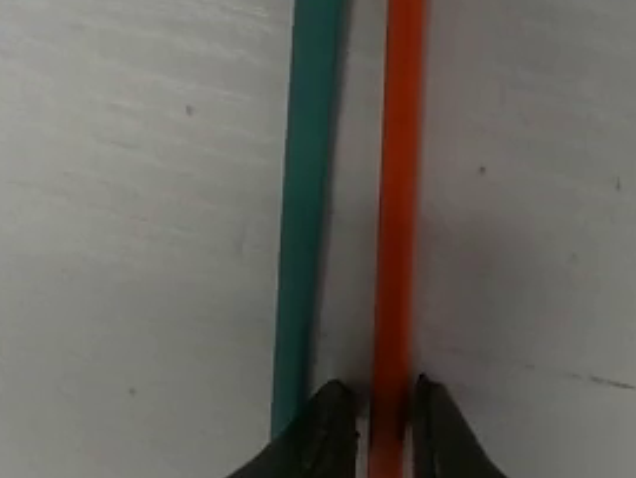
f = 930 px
1. So how far away from us is the green chopstick located at column 316, row 76 in this picture?
A) 12.4 centimeters
B) 24.0 centimeters
A)
2. Roughly how far is the orange chopstick located at column 401, row 76 from the green chopstick located at column 316, row 76 in the actual scene?
1.1 centimeters.
3. How far does the orange chopstick located at column 401, row 76 lie from the point of view of this shot?
A) 37.6 centimeters
B) 12.3 centimeters
C) 65.7 centimeters
D) 21.5 centimeters
B)
4. The point at column 159, row 295 is how far from the point at column 389, row 170?
A) 2.4 centimeters
B) 13.0 centimeters
C) 4.2 centimeters
D) 7.4 centimeters
C)
5. What's the depth of the point at column 50, row 5 in this frame?
A) 12.7 centimeters
B) 7.1 centimeters
A)
6. Range to the point at column 85, row 5?
A) 12.7 centimeters
B) 22.6 centimeters
C) 7.1 centimeters
A)
